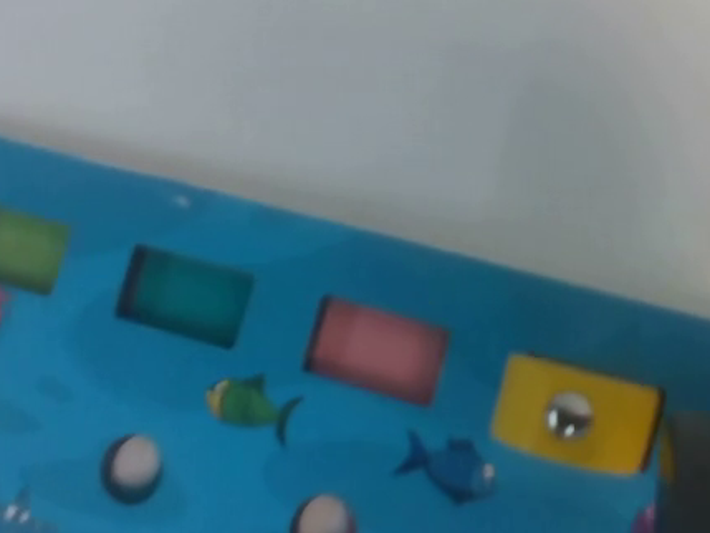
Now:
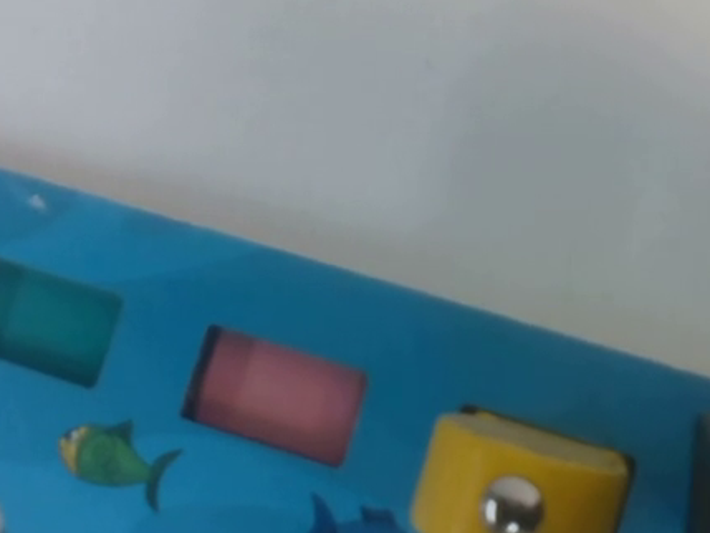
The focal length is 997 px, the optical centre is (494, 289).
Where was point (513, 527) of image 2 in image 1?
[570, 428]
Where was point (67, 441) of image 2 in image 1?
[212, 392]
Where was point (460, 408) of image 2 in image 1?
[525, 352]
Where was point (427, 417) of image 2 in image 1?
[499, 361]
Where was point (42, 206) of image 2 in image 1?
[186, 204]
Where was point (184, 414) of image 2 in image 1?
[304, 368]
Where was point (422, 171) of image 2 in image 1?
[486, 165]
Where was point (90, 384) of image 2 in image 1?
[229, 346]
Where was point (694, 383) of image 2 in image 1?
out of view
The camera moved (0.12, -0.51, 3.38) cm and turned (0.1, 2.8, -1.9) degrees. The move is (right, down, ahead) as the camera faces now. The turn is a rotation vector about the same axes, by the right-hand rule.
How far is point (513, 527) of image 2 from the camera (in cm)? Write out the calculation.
In image 1: (570, 428)
Lens distortion: small
With the camera's turn undone = (570, 428) rotated by (-0.1, -2.8, 1.9) degrees = (516, 431)
Disparity in y = 431 - 527 = -96 px
Pixels from centre = 431 - 289 = 142 px
Depth = (focal length * move down - pixels from centre * move ahead) / disparity = (997 * (-0.51) - 142 * 3.38) / (-96) = (-508.47 - 479.96) / (-96) = -988.43 / (-96) = 10.3 cm
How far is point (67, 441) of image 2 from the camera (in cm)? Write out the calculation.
In image 1: (212, 392)
Lens distortion: small
With the camera's turn undone = (212, 392) rotated by (-0.1, -2.8, 1.9) degrees = (155, 385)
Disparity in x = 155 - 67 = 88 px
Pixels from centre = 155 - 494 = -339 px
Depth = (focal length * move right - pixels from centre * move ahead) / disparity = (997 * 0.12 - (-339) * 3.38) / 88 = (119.64 - (-1145.82)) / 88 = 1265.46 / 88 = 14.4 cm
